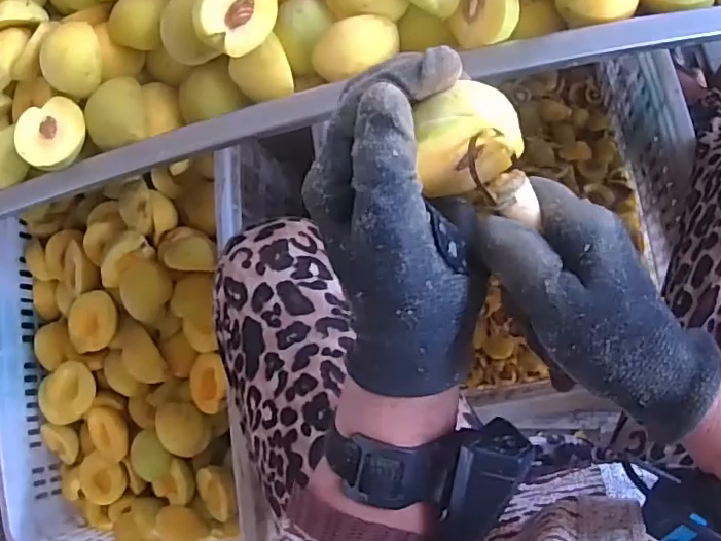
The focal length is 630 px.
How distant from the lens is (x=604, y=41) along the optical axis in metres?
0.388

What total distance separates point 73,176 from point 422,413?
1.163ft

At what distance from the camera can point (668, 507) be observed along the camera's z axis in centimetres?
27.7

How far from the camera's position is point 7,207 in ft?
1.632

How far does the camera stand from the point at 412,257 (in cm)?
26.4

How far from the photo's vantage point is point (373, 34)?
42.0 cm

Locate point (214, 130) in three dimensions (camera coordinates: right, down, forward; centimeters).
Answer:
(-11.0, -10.5, 45.9)

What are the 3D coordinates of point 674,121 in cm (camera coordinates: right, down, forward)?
(30.0, -14.1, 53.8)

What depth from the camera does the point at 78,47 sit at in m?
0.443

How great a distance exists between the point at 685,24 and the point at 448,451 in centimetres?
32.3

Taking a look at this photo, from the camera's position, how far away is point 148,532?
2.222 feet

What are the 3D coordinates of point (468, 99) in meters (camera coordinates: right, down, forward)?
(0.048, -0.076, 0.271)

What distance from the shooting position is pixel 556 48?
39.7cm

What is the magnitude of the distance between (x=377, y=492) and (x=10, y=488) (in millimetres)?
600

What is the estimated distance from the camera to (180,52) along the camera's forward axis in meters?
0.444
